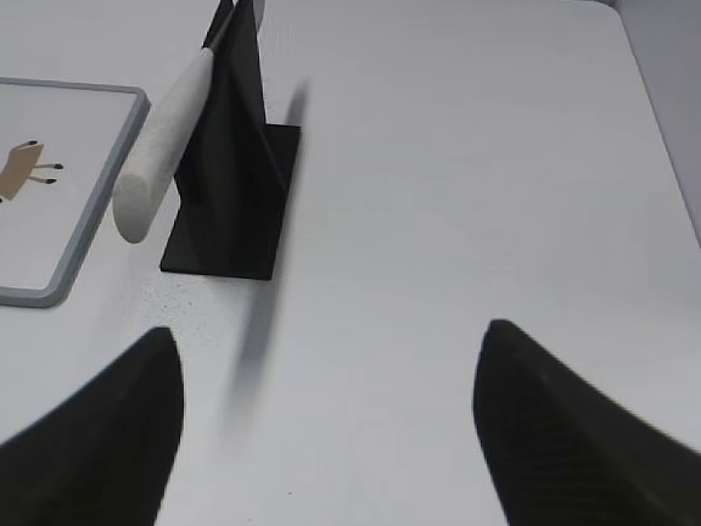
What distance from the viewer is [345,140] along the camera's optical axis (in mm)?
498

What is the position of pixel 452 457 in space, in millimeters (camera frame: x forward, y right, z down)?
(346, 58, 110)

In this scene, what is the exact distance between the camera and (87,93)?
1.703 ft

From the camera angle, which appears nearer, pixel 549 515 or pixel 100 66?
pixel 549 515

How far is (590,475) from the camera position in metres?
0.075

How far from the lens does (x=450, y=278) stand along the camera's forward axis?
41.9 cm

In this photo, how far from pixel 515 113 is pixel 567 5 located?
0.623 feet

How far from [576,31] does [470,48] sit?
0.371ft

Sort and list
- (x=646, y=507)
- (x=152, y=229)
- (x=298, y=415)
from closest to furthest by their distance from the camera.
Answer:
(x=646, y=507) < (x=298, y=415) < (x=152, y=229)

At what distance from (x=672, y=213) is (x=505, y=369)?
1.378ft

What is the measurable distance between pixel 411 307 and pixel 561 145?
208 millimetres

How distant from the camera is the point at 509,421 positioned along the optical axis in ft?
0.341

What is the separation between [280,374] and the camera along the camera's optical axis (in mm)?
372

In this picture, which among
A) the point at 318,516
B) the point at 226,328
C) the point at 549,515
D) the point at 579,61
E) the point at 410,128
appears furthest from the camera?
the point at 579,61

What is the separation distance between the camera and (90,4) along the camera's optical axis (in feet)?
1.980

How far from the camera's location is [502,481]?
0.109 metres

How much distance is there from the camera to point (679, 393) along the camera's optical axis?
14.73 inches

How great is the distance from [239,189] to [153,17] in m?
0.290

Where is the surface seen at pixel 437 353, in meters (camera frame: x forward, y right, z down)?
(0.384, 0.055, 0.058)

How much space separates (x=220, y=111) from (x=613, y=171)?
1.043ft

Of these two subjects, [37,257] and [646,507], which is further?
[37,257]

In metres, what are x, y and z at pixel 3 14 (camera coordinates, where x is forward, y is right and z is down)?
(0.589, -0.348, -0.249)

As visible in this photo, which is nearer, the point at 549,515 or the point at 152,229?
the point at 549,515
